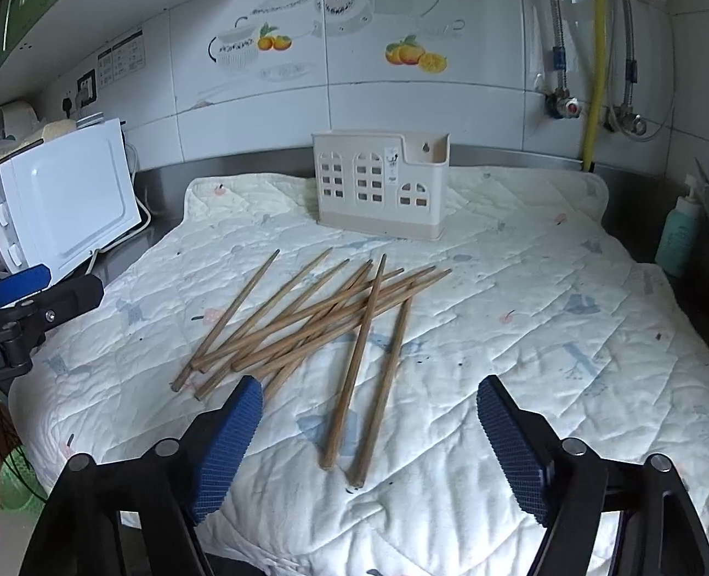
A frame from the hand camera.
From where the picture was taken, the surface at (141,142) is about 607mm away.
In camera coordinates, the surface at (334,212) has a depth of 498mm.
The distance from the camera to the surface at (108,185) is 514mm.
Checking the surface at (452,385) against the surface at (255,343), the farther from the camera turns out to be the surface at (255,343).
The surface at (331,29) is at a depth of 442mm.
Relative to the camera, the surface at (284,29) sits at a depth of 450mm.
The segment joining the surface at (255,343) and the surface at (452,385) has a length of 170mm.
